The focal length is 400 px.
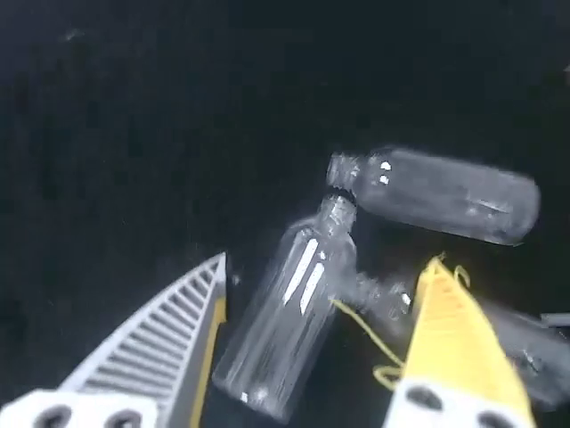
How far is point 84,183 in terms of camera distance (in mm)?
231

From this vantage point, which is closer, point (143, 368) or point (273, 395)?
point (143, 368)

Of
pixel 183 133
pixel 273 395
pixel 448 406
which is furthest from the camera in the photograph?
pixel 183 133

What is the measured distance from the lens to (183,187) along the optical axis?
234 millimetres

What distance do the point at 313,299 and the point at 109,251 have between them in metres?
0.11

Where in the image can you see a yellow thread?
(370,333)

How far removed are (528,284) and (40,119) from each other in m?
0.30

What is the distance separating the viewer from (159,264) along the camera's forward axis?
0.22 metres

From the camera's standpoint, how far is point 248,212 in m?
0.23

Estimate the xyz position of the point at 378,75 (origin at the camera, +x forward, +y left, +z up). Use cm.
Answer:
(26.9, -7.0, 8.8)

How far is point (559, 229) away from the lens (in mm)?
253

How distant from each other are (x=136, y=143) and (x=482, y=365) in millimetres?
211

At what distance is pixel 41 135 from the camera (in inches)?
9.32

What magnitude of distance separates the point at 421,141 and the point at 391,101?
0.03 meters

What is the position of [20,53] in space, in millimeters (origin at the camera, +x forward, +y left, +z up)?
(251, 157, 96)

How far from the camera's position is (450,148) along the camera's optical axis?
0.26m

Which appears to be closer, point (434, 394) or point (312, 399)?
point (434, 394)

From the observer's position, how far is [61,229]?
0.729 feet
